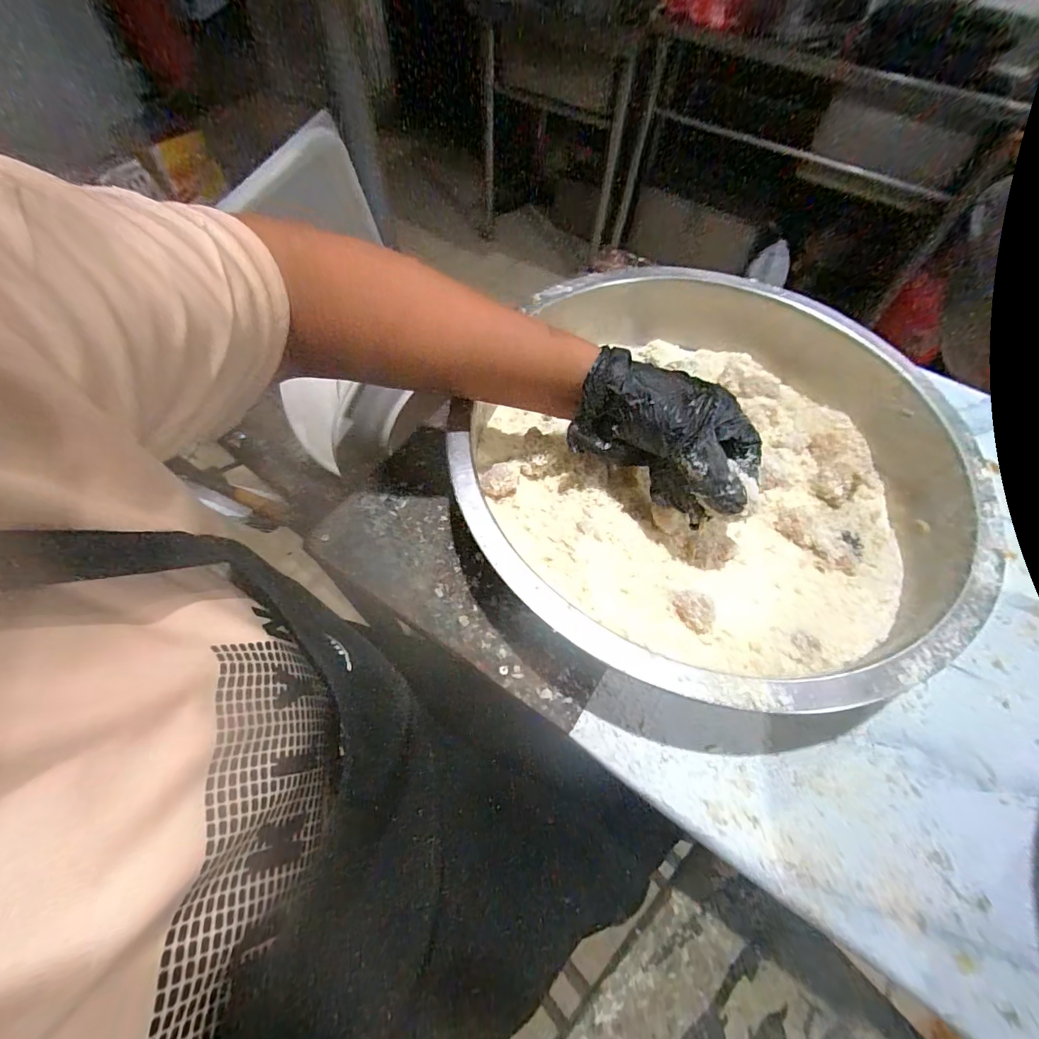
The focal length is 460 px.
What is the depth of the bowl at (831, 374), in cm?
35.9
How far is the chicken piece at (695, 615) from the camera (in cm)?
29.3
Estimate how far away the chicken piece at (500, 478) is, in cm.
34.7
